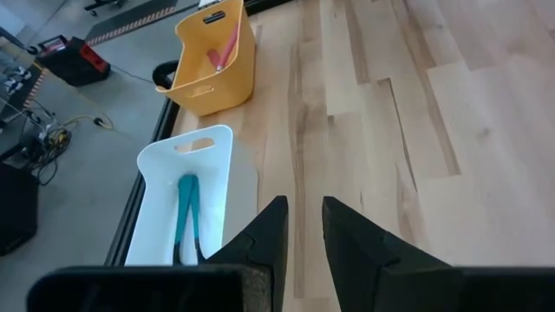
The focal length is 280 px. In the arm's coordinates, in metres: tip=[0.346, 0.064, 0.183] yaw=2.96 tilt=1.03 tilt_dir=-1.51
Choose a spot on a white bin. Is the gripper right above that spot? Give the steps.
White bin: pixel (149, 247)
Going straight down, the gripper lands at: (370, 295)
Offset right in the image ≈ -0.240 m
Offset up in the image ≈ 0.061 m
Image right, in the arm's axes = (cos(yaw), sin(yaw)) = (cos(2.96), sin(2.96)) = (-0.984, 0.181)
Image up, in the arm's axes = (-sin(yaw), cos(yaw)) = (-0.181, -0.984)
Move = offset right * image right + offset up * image up = -0.240 * (-0.984, 0.181) + 0.061 * (-0.181, -0.984) = (0.225, -0.103) m
Goal = tip + move = (0.346, 0.064) + (0.225, -0.103) = (0.571, -0.039) m
Distance to move = sqrt(0.225^2 + (-0.103)^2) = 0.247 m
Lined up (within 0.02 m)? 0.247 >= 0.02, so no
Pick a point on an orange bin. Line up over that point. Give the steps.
Orange bin: pixel (206, 91)
Going straight down, the gripper lands at: (370, 295)
Offset right in the image ≈ -0.177 m
Offset up in the image ≈ 0.276 m
Image right, in the arm's axes = (cos(yaw), sin(yaw)) = (cos(2.96), sin(2.96)) = (-0.984, 0.181)
Image up, in the arm's axes = (-sin(yaw), cos(yaw)) = (-0.181, -0.984)
Move = offset right * image right + offset up * image up = -0.177 * (-0.984, 0.181) + 0.276 * (-0.181, -0.984) = (0.124, -0.304) m
Goal = tip + move = (0.346, 0.064) + (0.124, -0.304) = (0.470, -0.240) m
Distance to move = sqrt(0.124^2 + (-0.304)^2) = 0.328 m
Already lined up (within 0.02 m)? 0.328 >= 0.02, so no
